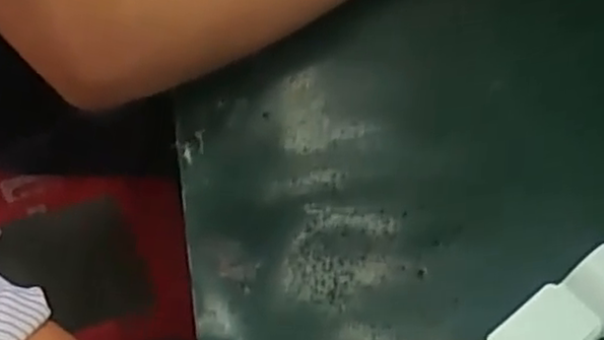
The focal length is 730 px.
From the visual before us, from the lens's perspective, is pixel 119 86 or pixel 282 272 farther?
pixel 119 86

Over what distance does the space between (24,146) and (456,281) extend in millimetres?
542

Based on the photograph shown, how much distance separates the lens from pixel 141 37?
0.464 metres

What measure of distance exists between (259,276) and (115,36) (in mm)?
179

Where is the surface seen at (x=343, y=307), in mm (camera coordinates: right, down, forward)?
(22, 73, 387)

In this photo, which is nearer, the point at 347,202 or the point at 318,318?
the point at 318,318

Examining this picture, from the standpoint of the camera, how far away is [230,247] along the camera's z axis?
0.413 meters

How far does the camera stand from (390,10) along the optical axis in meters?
0.554

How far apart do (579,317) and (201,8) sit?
0.294m

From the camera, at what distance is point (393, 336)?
1.237ft

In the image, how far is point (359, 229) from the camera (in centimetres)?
41.4

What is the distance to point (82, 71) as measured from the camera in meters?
0.450

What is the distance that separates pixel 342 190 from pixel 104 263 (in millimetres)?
572

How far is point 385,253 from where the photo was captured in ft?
1.333

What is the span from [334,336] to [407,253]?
0.216 ft

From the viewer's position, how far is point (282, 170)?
43.2cm

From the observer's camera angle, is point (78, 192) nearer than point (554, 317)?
No

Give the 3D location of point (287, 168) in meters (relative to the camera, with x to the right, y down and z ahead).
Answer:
(-0.008, -0.001, 0.433)

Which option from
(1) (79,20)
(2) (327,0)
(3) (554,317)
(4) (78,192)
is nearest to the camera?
(3) (554,317)

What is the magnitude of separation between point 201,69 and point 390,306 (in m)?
0.205

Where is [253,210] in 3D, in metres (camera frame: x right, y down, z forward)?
(-0.028, 0.024, 0.425)

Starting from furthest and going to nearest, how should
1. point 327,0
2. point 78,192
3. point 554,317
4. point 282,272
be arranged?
1. point 78,192
2. point 327,0
3. point 282,272
4. point 554,317

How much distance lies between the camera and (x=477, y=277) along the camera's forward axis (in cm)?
40.5
